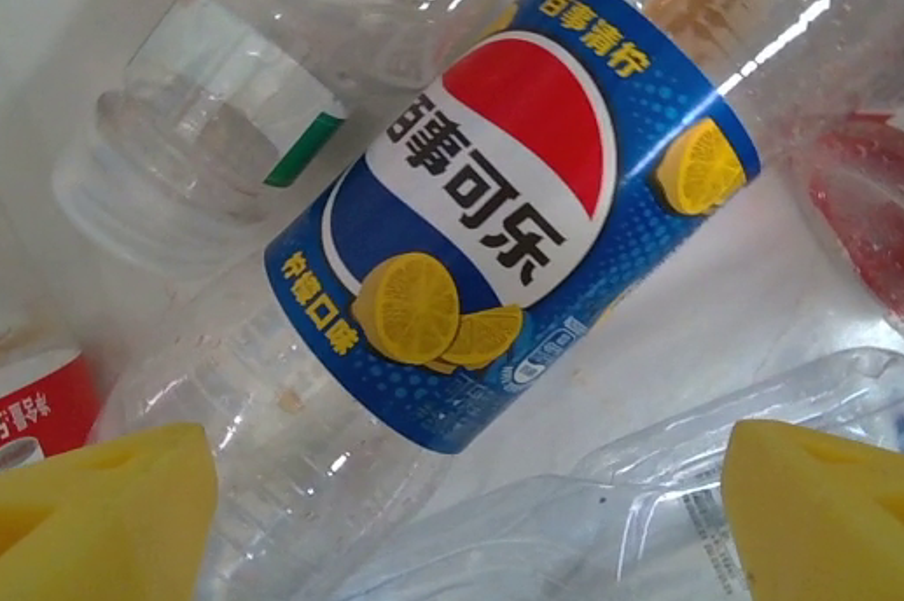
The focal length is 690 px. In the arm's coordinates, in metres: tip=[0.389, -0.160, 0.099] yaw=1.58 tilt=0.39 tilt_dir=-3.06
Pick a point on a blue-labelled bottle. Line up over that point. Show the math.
Blue-labelled bottle: pixel (518, 212)
Spot straight below the gripper: (472, 399)
Gap right in the image ≈ 0.007 m
Gap up in the image ≈ 0.032 m
Image right, in the arm's axes = (cos(yaw), sin(yaw)) = (cos(1.58), sin(1.58)) = (-0.009, 1.000)
Image up, in the arm's axes = (-sin(yaw), cos(yaw)) = (-1.000, -0.009)
Move = gap right * image right + gap up * image up = 0.007 * (-0.009, 1.000) + 0.032 * (-1.000, -0.009) = (-0.032, 0.007) m
Goal = tip + move = (0.389, -0.160) + (-0.032, 0.007) = (0.357, -0.153) m
Length of the move = sqrt((-0.032)^2 + 0.007^2) = 0.033 m
Lined up already (within 0.02 m)? 0.033 >= 0.02, so no
